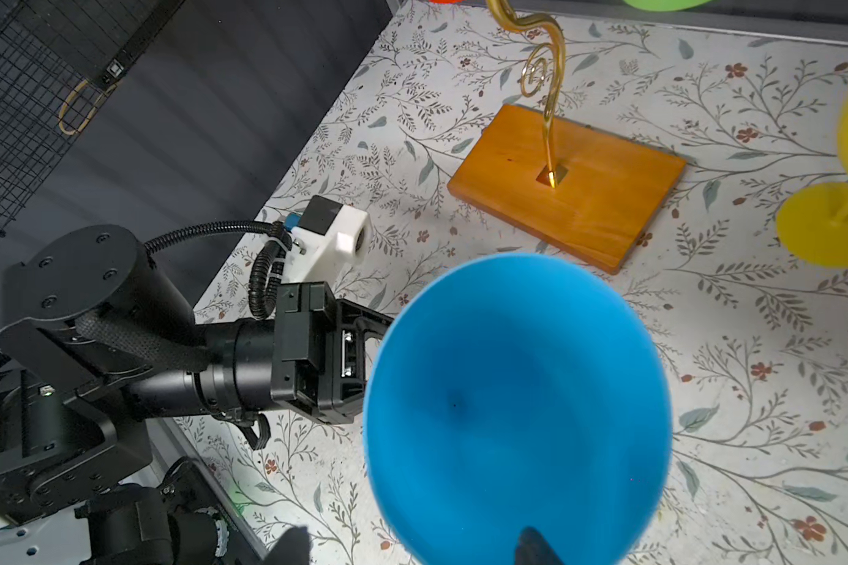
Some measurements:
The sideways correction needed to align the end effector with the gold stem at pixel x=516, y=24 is 3 inches right.
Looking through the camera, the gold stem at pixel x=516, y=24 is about 11 inches away.
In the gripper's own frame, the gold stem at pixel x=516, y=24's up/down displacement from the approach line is 5 inches up.
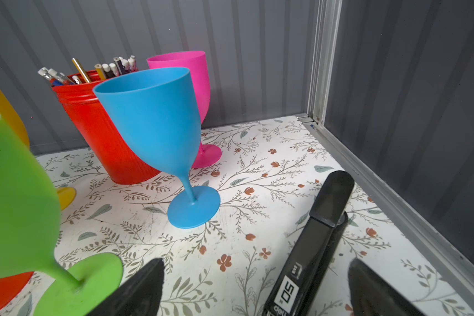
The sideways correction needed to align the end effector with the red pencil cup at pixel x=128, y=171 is 8 inches left.
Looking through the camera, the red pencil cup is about 12 inches away.
